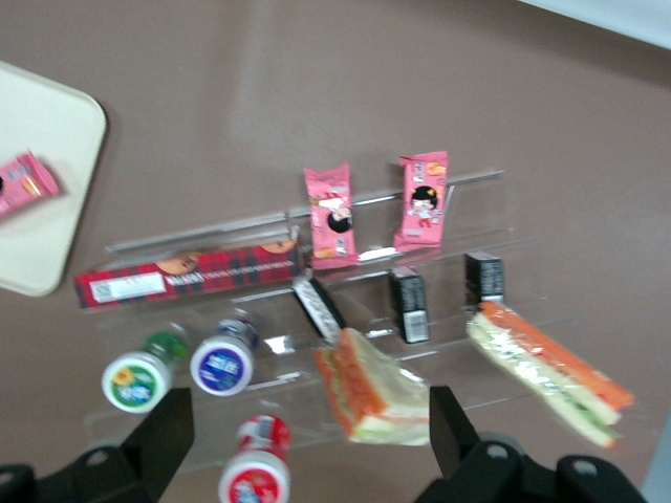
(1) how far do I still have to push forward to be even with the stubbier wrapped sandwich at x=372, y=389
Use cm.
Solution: 15.7 centimetres.
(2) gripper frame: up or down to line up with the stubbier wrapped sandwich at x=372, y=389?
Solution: Down.
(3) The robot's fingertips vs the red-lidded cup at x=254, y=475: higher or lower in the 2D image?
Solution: Higher.
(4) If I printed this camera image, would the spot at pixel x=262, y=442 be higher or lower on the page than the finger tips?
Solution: Lower.
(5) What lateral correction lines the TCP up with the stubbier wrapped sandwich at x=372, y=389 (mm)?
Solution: 35 millimetres right.
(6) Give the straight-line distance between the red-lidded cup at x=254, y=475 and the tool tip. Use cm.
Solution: 23.1 centimetres.
